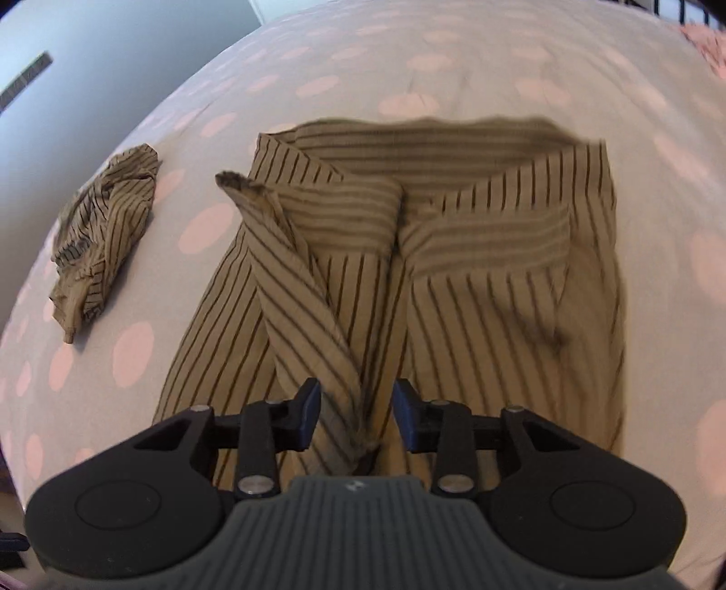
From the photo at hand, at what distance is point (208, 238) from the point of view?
0.33m

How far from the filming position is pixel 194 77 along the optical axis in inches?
33.04

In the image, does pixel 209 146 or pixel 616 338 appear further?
pixel 209 146

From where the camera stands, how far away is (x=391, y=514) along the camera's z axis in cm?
4.7

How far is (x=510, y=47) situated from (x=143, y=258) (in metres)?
0.63

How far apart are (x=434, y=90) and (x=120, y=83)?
1.74 m

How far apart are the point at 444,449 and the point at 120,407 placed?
316 mm

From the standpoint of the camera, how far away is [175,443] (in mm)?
71

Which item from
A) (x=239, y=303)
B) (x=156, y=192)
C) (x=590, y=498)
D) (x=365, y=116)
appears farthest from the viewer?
(x=156, y=192)

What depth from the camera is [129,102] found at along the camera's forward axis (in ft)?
4.05

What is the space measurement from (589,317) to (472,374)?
7.2 cm

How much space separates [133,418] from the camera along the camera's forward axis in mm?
247

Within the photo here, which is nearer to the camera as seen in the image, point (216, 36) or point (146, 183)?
point (146, 183)

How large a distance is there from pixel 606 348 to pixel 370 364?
136 millimetres

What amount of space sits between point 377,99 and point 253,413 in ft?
1.36

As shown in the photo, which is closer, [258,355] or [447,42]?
[258,355]

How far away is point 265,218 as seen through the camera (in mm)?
235

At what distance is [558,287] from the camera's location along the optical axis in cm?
16.3

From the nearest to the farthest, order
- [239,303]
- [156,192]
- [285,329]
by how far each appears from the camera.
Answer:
[285,329], [239,303], [156,192]

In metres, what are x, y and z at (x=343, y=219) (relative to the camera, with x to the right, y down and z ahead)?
(-0.009, -0.061, 0.243)

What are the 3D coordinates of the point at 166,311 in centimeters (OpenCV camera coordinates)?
(-18.3, 0.8, 29.4)

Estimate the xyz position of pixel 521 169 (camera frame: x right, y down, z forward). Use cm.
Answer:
(12.2, -9.8, 21.5)

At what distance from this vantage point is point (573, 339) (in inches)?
5.75
